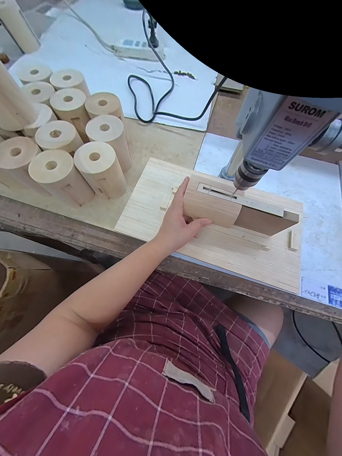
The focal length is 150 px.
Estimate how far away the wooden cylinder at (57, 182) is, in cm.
33.6
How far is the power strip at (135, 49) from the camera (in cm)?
54.3
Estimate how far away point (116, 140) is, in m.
0.335
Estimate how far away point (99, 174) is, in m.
0.308
